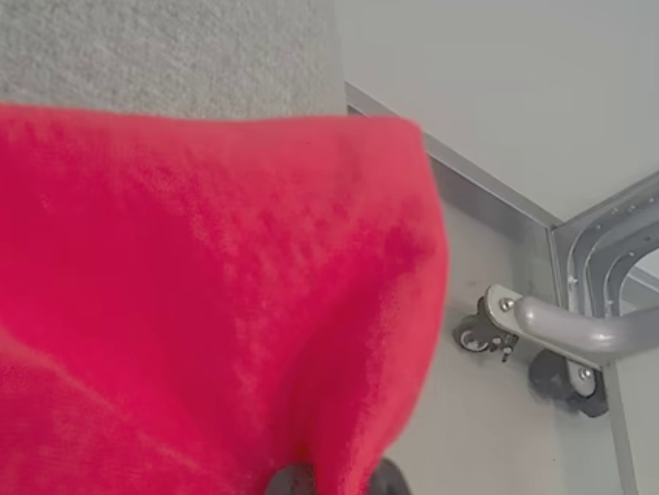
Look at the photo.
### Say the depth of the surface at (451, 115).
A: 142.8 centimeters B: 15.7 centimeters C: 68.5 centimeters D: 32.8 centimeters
C

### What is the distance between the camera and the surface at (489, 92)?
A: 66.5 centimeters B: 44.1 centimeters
A

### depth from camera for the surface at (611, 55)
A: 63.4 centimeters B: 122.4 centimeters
A

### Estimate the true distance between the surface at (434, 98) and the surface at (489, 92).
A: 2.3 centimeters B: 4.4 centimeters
B

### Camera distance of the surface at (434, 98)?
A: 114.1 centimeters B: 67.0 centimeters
B

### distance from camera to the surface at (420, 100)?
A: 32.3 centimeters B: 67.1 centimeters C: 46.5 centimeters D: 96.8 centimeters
B

